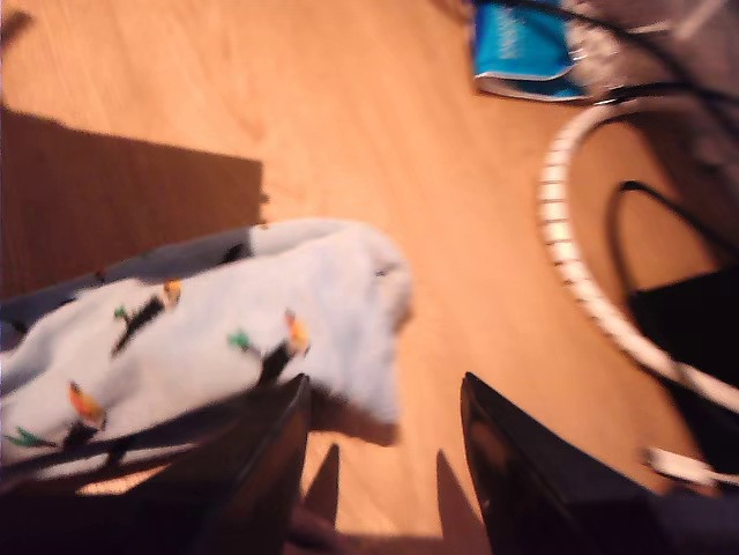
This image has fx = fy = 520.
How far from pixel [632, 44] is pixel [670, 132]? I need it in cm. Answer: around 6.7 cm
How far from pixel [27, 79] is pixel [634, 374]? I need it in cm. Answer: around 32.2 cm
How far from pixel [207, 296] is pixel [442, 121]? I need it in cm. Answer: around 19.2 cm
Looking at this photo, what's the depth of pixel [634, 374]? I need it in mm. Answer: around 275 mm
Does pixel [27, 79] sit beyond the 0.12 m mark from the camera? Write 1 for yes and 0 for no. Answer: 1
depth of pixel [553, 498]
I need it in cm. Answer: around 7.8 cm
